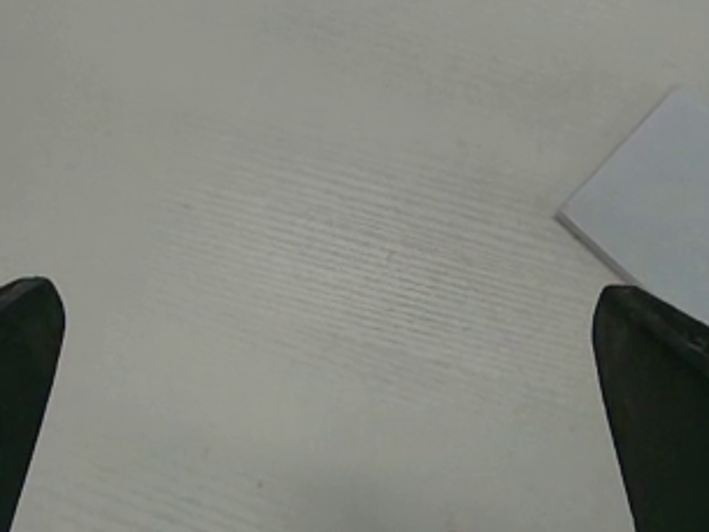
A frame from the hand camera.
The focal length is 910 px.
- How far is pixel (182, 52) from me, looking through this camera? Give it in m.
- Pixel (182, 52) sits 0.378 meters from the camera.
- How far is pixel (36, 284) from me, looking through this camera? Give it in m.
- Pixel (36, 284) sits 0.145 meters from the camera.
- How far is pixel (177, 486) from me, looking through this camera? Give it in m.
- Pixel (177, 486) sits 0.353 meters from the camera.
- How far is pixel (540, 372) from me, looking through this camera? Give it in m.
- Pixel (540, 372) sits 0.356 meters from the camera.
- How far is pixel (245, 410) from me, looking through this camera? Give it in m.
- Pixel (245, 410) sits 0.356 meters from the camera.
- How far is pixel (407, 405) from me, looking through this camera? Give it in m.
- Pixel (407, 405) sits 0.355 meters from the camera.
